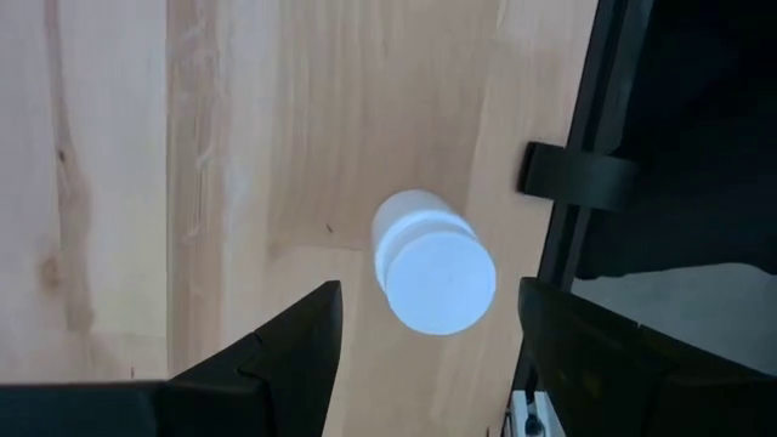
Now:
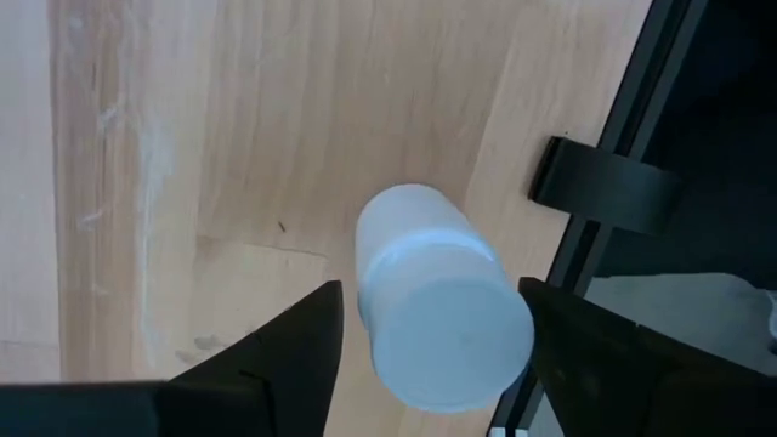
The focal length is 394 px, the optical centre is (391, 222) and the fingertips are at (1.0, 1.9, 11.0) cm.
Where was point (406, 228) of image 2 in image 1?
[402, 215]
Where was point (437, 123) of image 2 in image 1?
[439, 139]
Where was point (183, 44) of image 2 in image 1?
[254, 103]
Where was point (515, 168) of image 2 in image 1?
[504, 168]
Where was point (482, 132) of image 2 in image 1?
[475, 145]
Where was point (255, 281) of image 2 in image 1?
[311, 274]
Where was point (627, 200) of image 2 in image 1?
[596, 186]
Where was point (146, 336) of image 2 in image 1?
[228, 327]
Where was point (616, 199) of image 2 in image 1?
[587, 186]
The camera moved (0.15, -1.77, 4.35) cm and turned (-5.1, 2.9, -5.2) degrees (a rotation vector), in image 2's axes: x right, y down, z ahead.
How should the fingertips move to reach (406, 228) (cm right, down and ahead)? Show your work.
Same point in image 1: (402, 215)
Lens distortion: small
With the camera's turn undone = (402, 215) rotated by (5.1, -2.9, 5.2) degrees = (384, 180)
Disparity in y = 180 - 228 = -48 px
Pixels from centre = 180 - 222 = -42 px
Depth = (focal length × move down - pixels from centre × move ahead) / disparity = (394 × (-1.77) - (-42) × 4.35) / (-48) = (-697.38 - (-182.7)) / (-48) = -514.68 / (-48) = 10.7 cm
Right of the camera = (x - centre x) × depth / focal length = (406 - 391) × 10.7 / 394 = 0.4 cm
Down from the camera = (y - centre y) × depth / focal length = (228 - 222) × 10.7 / 394 = 0.2 cm
Offset = (right, down, depth) - fingertips = (0.4, 0.2, 10.7) - (1.0, 1.9, 11.0) = (-0.6, -1.7, -0.3) cm
Between the fingers? maybe
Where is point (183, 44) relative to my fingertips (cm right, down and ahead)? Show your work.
Same point in image 1: (254, 103)
Lens distortion: small
With the camera's turn undone = (254, 103) rotated by (5.1, -2.9, 5.2) degrees = (240, 47)
Disparity in x = 240 - 183 = 57 px
Pixels from centre = 240 - 391 = -151 px
Depth = (focal length × move right - pixels from centre × move ahead) / disparity = (394 × 0.15 - (-151) × 4.35) / 57 = (59.1 - (-656.85)) / 57 = 715.95 / 57 = 12.6 cm
Right of the camera = (x - centre x) × depth / focal length = (183 - 391) × 12.6 / 394 = -6.7 cm
Down from the camera = (y - centre y) × depth / focal length = (44 - 222) × 12.6 / 394 = -5.7 cm
Offset = (right, down, depth) - fingertips = (-6.7, -5.7, 12.6) - (1.0, 1.9, 11.0) = (-7.7, -7.6, 1.6) cm
Between the fingers? no
